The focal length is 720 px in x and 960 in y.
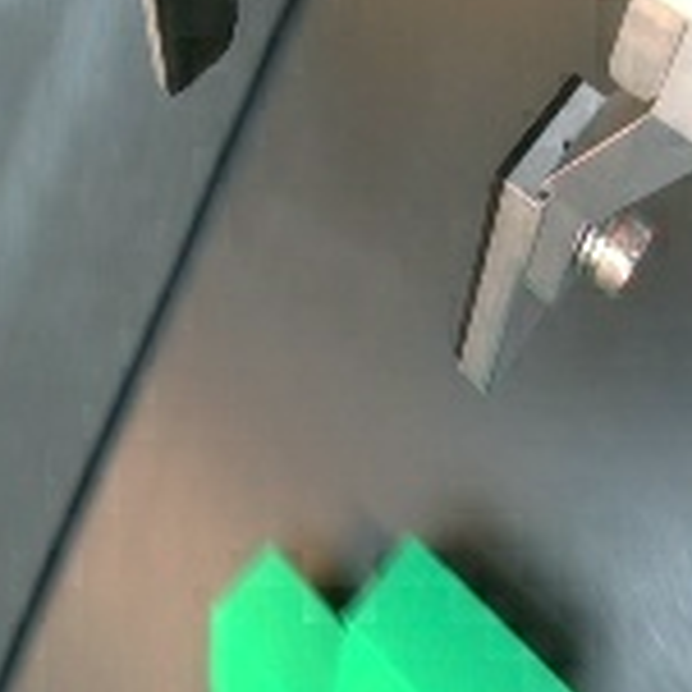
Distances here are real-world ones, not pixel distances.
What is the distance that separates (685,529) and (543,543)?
0.045 meters

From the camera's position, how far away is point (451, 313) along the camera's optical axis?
28.1 cm

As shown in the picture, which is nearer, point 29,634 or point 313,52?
point 313,52

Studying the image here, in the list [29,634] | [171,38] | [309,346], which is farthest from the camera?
[29,634]

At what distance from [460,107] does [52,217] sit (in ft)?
0.591

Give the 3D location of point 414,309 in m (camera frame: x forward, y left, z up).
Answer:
(0.287, -0.027, 0.011)

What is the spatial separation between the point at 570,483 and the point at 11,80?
256 mm

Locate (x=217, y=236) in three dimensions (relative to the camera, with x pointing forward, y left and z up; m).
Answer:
(0.327, 0.060, 0.038)

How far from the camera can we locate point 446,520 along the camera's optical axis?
10.83 inches

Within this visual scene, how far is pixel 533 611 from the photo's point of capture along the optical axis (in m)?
0.260

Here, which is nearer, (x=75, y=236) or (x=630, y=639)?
(x=630, y=639)

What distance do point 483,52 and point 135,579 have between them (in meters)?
0.232

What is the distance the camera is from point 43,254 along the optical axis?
0.312 m

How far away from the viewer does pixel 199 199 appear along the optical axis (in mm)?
325

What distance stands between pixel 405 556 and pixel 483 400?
8.5 centimetres

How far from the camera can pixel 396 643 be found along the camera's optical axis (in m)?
0.186

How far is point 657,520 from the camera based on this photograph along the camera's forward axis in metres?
0.248

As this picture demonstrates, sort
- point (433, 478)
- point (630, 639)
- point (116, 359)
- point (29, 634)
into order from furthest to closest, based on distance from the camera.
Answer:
point (29, 634) → point (116, 359) → point (433, 478) → point (630, 639)

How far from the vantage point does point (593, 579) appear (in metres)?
0.254

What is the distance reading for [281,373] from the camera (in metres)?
0.308

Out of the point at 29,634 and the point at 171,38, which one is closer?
the point at 171,38

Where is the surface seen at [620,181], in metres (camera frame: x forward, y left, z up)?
(0.102, -0.038, 0.017)

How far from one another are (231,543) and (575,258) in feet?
0.749
